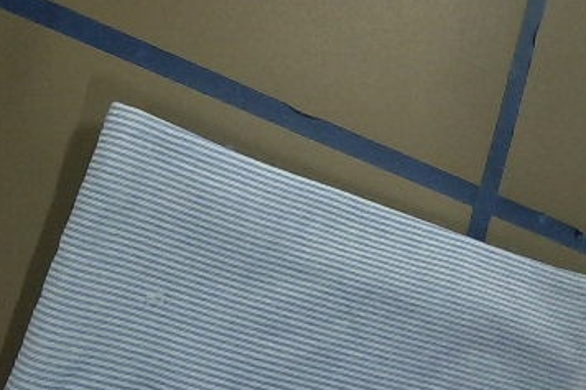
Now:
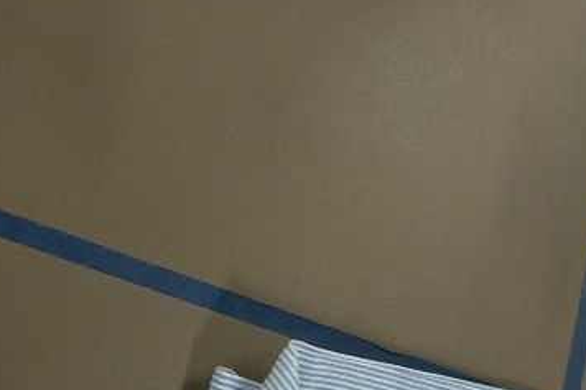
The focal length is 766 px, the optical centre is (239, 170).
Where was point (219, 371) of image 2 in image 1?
[117, 105]
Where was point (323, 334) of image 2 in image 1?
[229, 87]
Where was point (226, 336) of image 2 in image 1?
[126, 81]
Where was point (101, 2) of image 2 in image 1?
out of view
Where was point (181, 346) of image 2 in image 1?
[77, 87]
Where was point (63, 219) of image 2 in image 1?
out of view
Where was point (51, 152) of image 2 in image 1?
out of view
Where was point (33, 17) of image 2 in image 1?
out of view
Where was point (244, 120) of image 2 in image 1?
out of view
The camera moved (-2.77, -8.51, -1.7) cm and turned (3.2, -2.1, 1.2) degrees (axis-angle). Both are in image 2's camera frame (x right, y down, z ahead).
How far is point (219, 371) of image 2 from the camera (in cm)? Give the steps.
In image 1: (117, 105)
Lens distortion: small
Corrected for the turn = (117, 105) rotated by (-3.2, 2.1, -1.2) degrees = (145, 150)
Parallax in y = 150 - 371 = -221 px
Pixels from centre = 150 - 170 = -20 px
Depth = (focal length × move down - pixels from centre × move ahead) / parallax = (766 × (-8.51) - (-20) × (-1.7)) / (-221) = (-6518.66 - 34) / (-221) = -6552.66 / (-221) = 29.7 cm
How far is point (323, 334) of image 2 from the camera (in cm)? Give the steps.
In image 1: (229, 87)
Lens distortion: small
Corrected for the turn = (229, 87) rotated by (-3.2, 2.1, -1.2) degrees = (256, 130)
Parallax in y = 130 - 334 = -204 px
Pixels from centre = 130 - 170 = -40 px
Depth = (focal length × move down - pixels from centre × move ahead) / parallax = (766 × (-8.51) - (-40) × (-1.7)) / (-204) = (-6518.66 - 68) / (-204) = -6586.66 / (-204) = 32.3 cm
